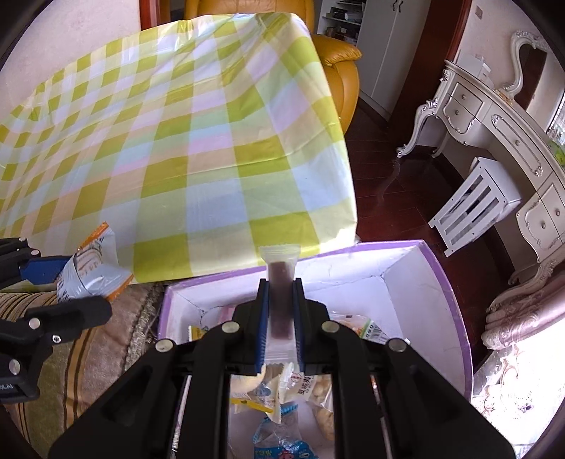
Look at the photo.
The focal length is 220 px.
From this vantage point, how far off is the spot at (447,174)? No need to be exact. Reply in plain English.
The spot at (447,174) sits 127 cm from the camera.

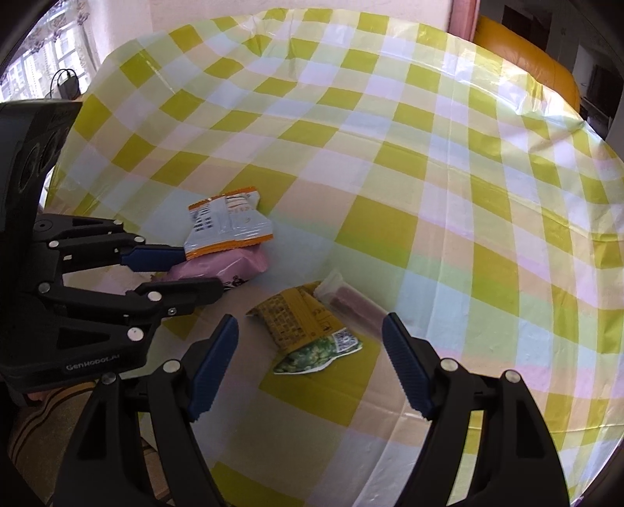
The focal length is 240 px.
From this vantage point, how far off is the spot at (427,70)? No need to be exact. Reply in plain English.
The spot at (427,70) sits 28 cm from the camera.

